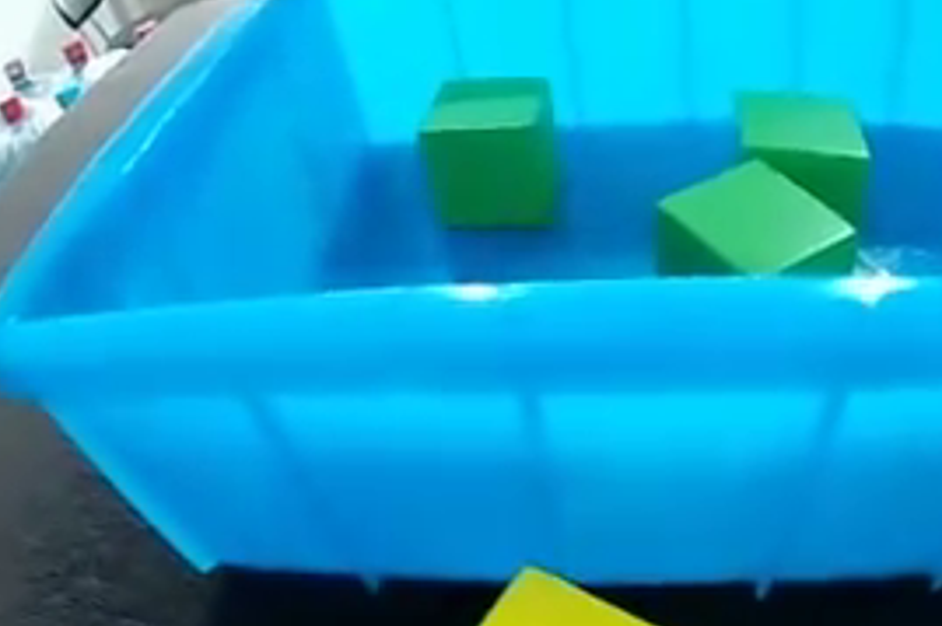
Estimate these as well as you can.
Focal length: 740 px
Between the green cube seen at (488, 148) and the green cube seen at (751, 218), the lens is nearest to the green cube seen at (751, 218).
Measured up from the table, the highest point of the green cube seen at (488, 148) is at 3.4 centimetres.
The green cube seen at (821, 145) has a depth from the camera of 13.9 centimetres.
